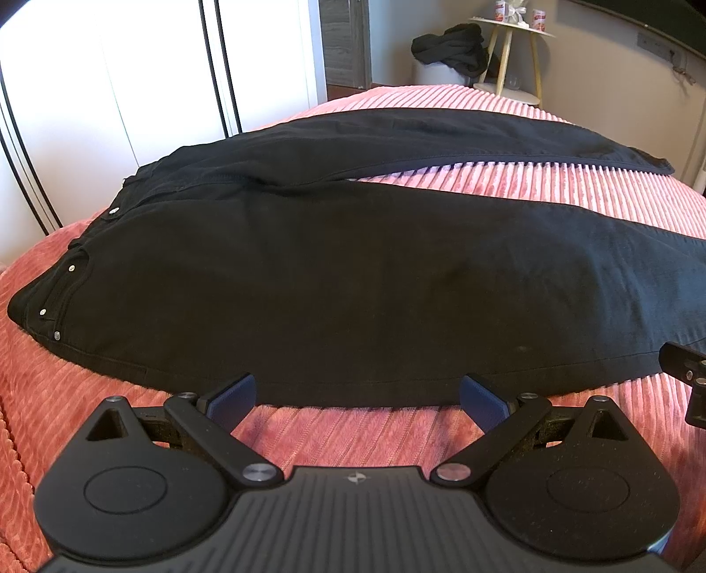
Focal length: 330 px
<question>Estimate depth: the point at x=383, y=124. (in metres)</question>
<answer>0.407 meters</answer>
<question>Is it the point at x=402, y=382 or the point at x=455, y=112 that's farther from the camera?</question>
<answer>the point at x=455, y=112</answer>
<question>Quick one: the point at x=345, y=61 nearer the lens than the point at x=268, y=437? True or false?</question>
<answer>false</answer>
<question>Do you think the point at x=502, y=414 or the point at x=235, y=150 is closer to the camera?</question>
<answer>the point at x=502, y=414</answer>
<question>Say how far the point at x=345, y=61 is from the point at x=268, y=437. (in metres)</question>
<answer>2.901 meters</answer>
